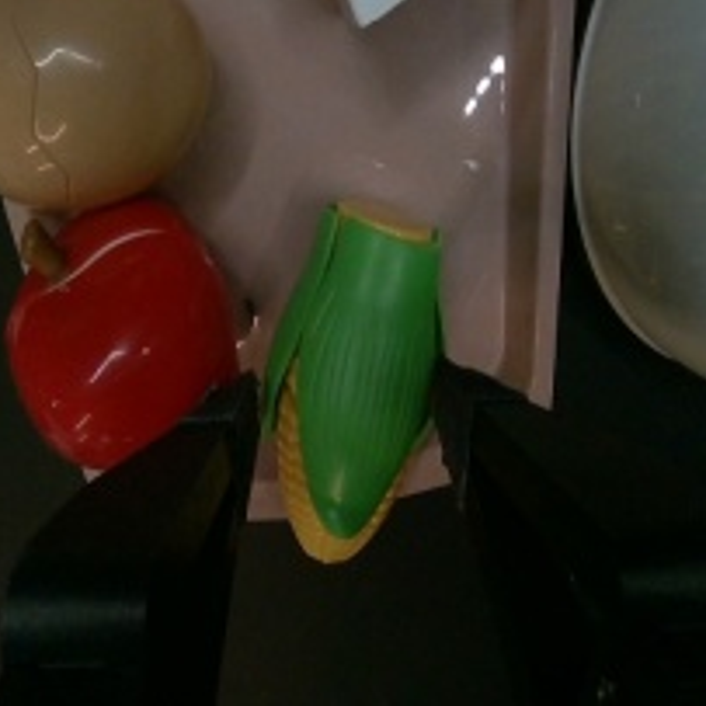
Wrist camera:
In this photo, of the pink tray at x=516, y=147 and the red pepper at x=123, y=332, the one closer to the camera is the red pepper.
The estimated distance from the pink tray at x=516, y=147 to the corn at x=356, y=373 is 2.7 inches.
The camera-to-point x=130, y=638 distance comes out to 2.7 inches.
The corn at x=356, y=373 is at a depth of 5.3 inches.
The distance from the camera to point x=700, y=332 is 5.4 inches.
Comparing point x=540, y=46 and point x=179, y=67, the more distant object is point x=540, y=46.
